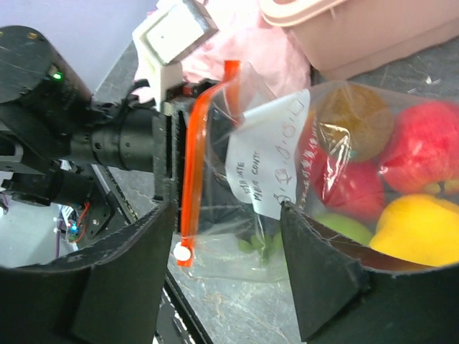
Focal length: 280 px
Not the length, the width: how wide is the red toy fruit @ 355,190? About 1.5 inches.
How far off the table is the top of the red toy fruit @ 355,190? About 4.4 inches.
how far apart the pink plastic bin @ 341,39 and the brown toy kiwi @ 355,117 About 4.0 inches.
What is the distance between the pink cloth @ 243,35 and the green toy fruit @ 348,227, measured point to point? About 10.9 inches.
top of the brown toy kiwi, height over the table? About 4.9 inches.
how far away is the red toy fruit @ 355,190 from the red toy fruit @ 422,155 About 2.0 inches.
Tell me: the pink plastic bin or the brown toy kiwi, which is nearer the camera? The brown toy kiwi.
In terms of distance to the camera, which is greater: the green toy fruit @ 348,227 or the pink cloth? The pink cloth.
